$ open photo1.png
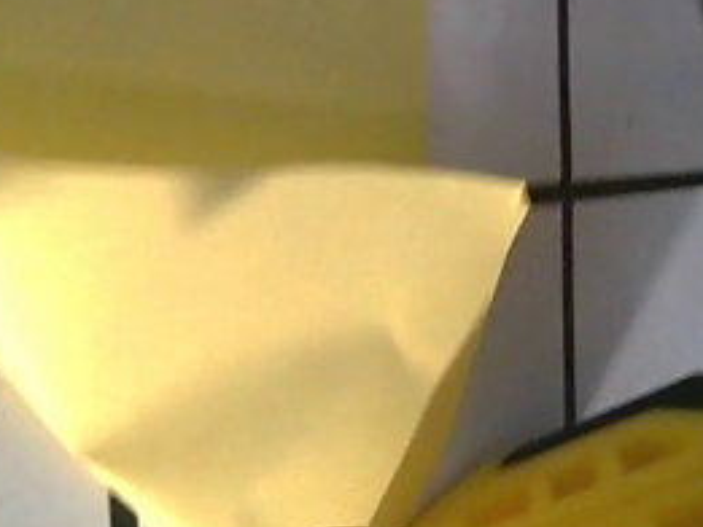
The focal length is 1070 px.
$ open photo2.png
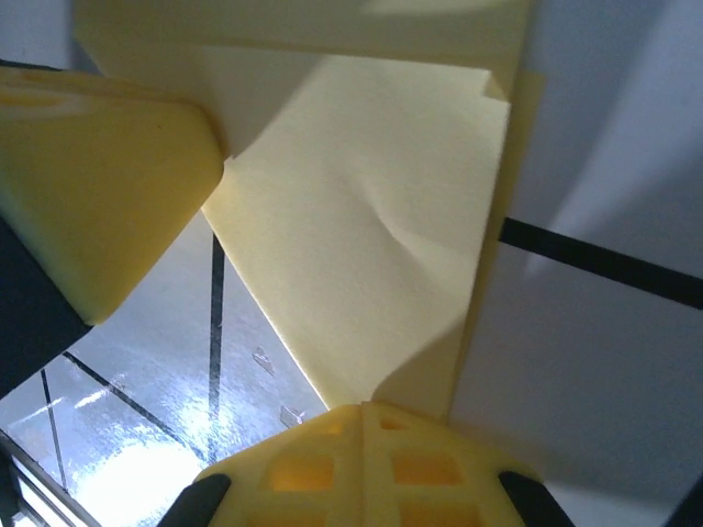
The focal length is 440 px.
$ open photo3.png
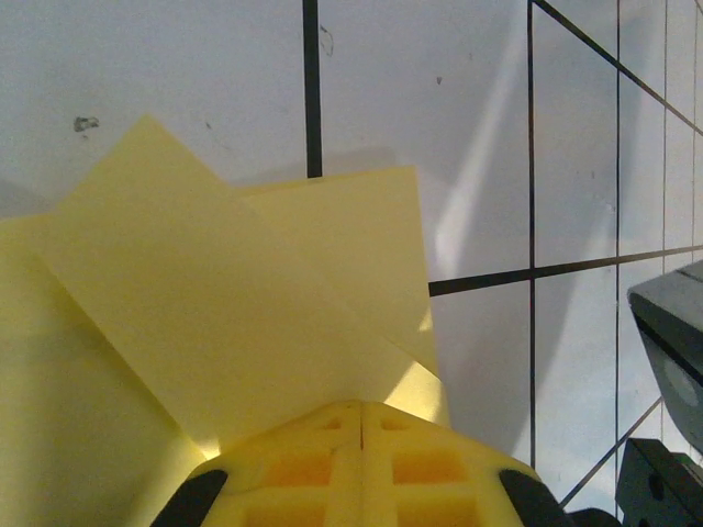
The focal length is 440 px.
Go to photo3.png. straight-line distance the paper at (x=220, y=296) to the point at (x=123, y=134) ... 3.0 cm
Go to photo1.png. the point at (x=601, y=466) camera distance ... 15.6 cm
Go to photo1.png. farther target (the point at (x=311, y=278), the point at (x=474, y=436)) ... the point at (x=474, y=436)
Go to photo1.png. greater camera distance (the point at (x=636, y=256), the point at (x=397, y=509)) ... the point at (x=636, y=256)
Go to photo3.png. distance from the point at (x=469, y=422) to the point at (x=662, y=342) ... 5.9 cm
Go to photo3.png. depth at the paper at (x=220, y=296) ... 7.5 cm
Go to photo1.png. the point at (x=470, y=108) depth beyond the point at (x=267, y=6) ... 3.4 cm
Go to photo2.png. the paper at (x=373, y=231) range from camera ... 7.8 cm
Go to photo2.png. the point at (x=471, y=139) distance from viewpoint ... 6.5 cm
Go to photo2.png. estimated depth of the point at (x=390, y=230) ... 7.6 cm
